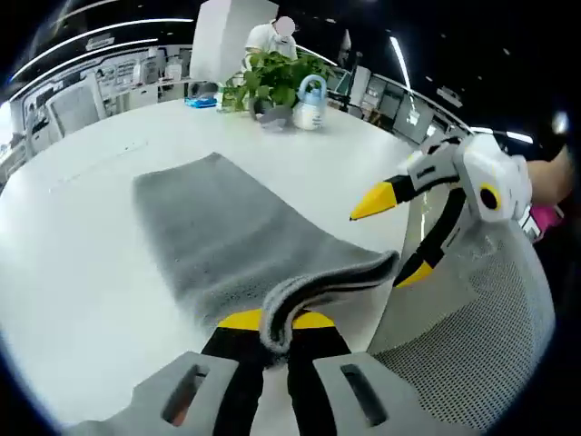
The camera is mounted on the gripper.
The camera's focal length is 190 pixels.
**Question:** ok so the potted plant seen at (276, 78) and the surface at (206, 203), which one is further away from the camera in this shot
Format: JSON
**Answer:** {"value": "potted plant seen at (276, 78)"}

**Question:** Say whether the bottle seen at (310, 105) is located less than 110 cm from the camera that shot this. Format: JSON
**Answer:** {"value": true}

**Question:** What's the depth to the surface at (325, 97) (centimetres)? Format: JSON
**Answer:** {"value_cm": 59.9}

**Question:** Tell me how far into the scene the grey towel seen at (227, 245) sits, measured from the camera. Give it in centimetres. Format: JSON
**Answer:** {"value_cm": 20.4}

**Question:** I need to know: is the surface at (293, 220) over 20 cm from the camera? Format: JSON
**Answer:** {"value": true}

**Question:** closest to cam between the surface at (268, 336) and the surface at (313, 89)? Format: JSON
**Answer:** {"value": "surface at (268, 336)"}

